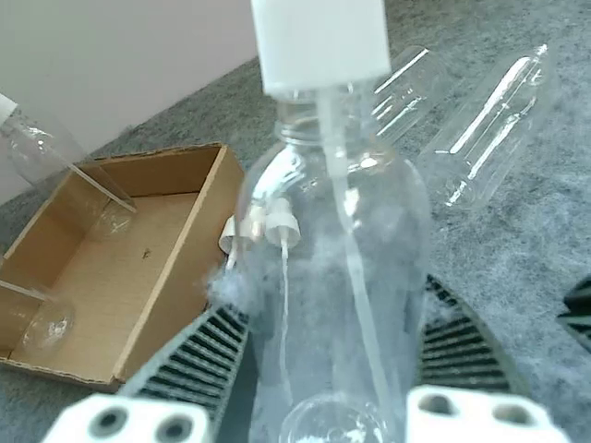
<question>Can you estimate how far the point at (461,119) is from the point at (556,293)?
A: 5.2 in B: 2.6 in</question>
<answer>A: 5.2 in</answer>
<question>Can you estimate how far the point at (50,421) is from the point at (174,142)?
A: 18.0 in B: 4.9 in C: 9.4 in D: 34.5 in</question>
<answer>C: 9.4 in</answer>
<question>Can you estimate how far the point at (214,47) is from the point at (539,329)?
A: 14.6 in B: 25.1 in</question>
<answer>A: 14.6 in</answer>
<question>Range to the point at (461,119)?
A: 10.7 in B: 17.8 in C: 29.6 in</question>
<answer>A: 10.7 in</answer>
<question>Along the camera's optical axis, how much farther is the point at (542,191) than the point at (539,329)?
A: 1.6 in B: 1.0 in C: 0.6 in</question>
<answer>A: 1.6 in</answer>
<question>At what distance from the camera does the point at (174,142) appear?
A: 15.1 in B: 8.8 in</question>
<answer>A: 15.1 in</answer>
